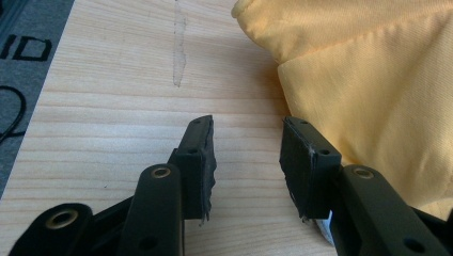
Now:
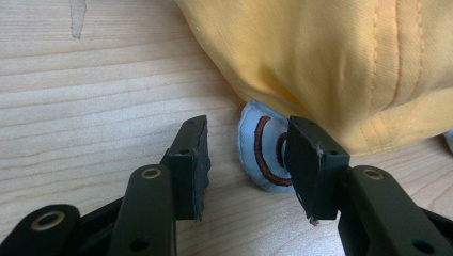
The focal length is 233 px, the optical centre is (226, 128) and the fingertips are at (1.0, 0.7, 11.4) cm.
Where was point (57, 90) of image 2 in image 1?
[160, 127]
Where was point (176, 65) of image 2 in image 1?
[255, 121]
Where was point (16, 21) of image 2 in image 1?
[133, 66]
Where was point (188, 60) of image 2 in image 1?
[264, 118]
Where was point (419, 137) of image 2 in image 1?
out of view
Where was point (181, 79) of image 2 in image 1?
[258, 134]
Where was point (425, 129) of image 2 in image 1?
out of view
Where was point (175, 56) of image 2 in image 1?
[254, 112]
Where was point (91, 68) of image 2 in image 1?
[186, 113]
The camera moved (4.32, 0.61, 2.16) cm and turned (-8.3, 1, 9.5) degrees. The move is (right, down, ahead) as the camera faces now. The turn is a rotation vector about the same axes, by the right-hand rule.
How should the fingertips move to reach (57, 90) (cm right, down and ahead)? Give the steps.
In image 1: (160, 127)
Lens distortion: small
With the camera's turn undone = (160, 127) rotated by (8.3, -1, -9.5) degrees = (153, 105)
Shift in x = 153 - 57 = 96 px
Pixels from centre = 153 - 226 = -73 px
Depth = (focal length * move right - pixels from centre * move ahead) / shift = (233 * 4.32 - (-73) * 2.16) / 96 = (1006.56 - (-157.68)) / 96 = 1164.24 / 96 = 12.1 cm
Right of the camera: about -8.9 cm
Down from the camera: about -2.0 cm
Offset = (right, down, depth) - fingertips = (-8.9, -2.0, 12.1) - (1.0, 0.7, 11.4) = (-9.9, -2.7, 0.7) cm
If I closed now, would that point be between the fingertips? no
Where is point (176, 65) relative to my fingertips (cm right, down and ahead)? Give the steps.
In image 1: (255, 121)
Lens distortion: small
With the camera's turn undone = (255, 121) rotated by (8.3, -1, -9.5) degrees = (247, 83)
Shift in x = 247 - 176 = 71 px
Pixels from centre = 247 - 226 = 21 px
Depth = (focal length * move right - pixels from centre * move ahead) / shift = (233 * 4.32 - 21 * 2.16) / 71 = (1006.56 - 45.36) / 71 = 961.2 / 71 = 13.5 cm
Right of the camera = (x - centre x) * depth / focal length = (176 - 226) * 13.5 / 233 = -2.9 cm
Down from the camera = (y - centre y) * depth / focal length = (65 - 128) * 13.5 / 233 = -3.7 cm
Offset = (right, down, depth) - fingertips = (-2.9, -3.7, 13.5) - (1.0, 0.7, 11.4) = (-3.9, -4.4, 2.1) cm
If I closed now, would that point be between the fingertips? no
